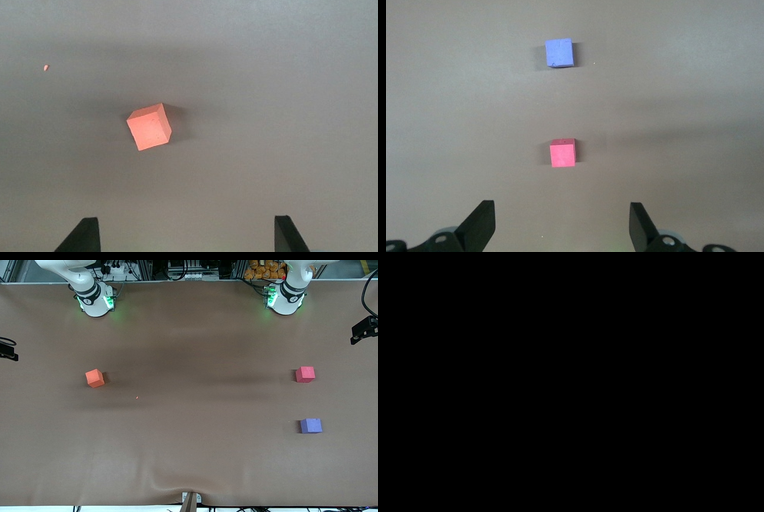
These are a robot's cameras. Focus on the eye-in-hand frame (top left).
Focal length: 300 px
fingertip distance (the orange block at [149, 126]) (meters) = 0.38
